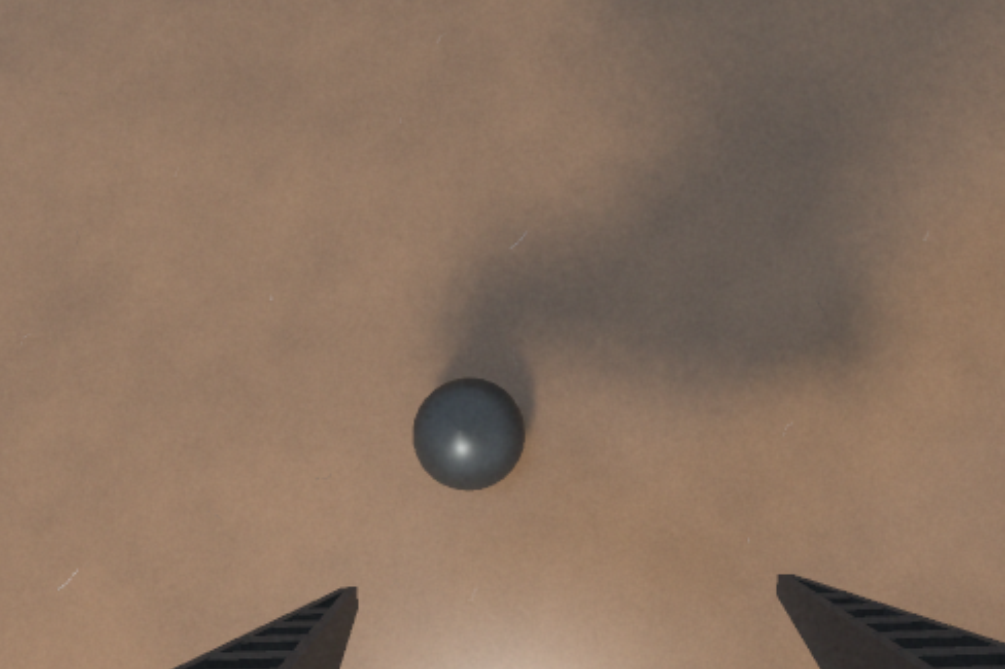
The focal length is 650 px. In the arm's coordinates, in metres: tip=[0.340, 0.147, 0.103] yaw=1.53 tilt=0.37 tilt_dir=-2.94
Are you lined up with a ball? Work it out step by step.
Ball: at (468, 435)
Where the gripper would land: (569, 553)
Error right in the picture ≈ -0.027 m
Error up in the picture ≈ 0.036 m
Picture right, in the arm's axes = (cos(yaw), sin(yaw)) = (cos(1.53), sin(1.53)) = (0.041, 0.999)
Picture up, in the arm's axes = (-sin(yaw), cos(yaw)) = (-0.999, 0.041)
Move = error right · picture right + error up · picture up = -0.027 · (0.041, 0.999) + 0.036 · (-0.999, 0.041) = (-0.037, -0.025) m
Target = tip + move = (0.340, 0.147) + (-0.037, -0.025) = (0.303, 0.122) m
Length of the move = √((-0.037)² + (-0.025)²) = 0.045 m
Lined up (within 0.02 m)? 0.045 ≥ 0.02, so no
